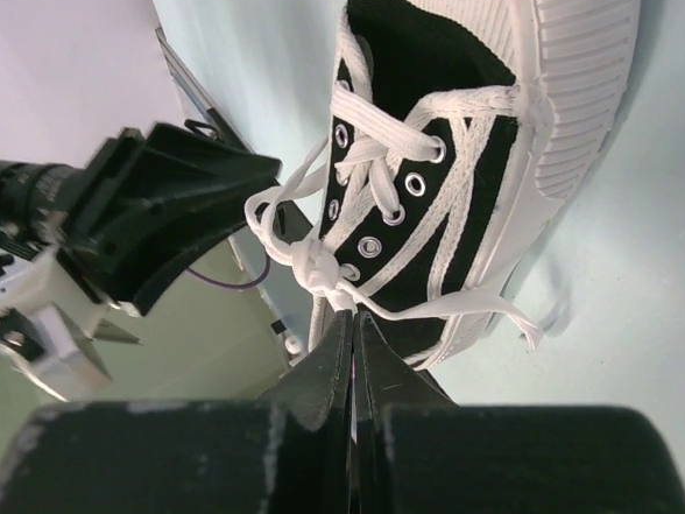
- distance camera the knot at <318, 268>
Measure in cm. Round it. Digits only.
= 18
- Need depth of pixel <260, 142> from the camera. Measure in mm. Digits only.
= 489
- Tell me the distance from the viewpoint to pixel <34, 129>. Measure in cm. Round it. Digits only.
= 72
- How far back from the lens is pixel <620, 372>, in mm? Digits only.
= 179
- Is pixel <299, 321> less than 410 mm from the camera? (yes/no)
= No.
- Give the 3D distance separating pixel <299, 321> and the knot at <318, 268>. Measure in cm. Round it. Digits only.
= 62
